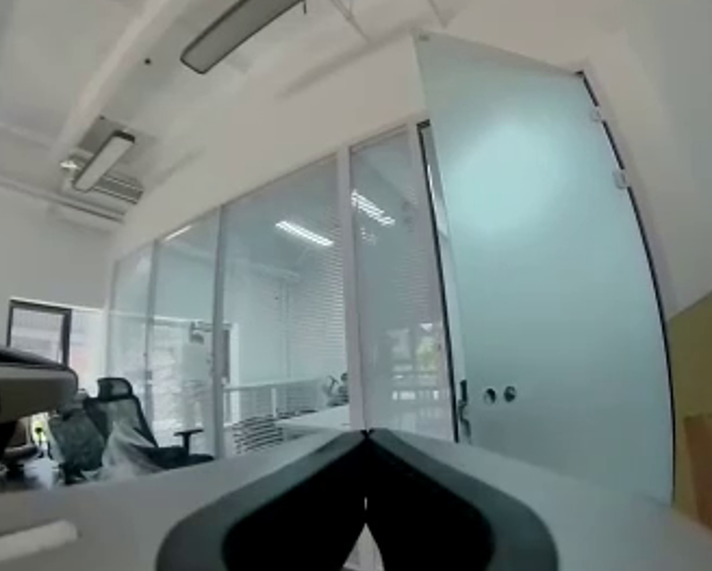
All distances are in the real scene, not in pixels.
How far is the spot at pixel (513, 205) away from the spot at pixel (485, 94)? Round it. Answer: Approximately 43 cm.
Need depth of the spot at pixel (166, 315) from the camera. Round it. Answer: The depth is 245 cm.
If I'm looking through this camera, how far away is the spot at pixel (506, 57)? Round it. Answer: Roughly 108 cm.
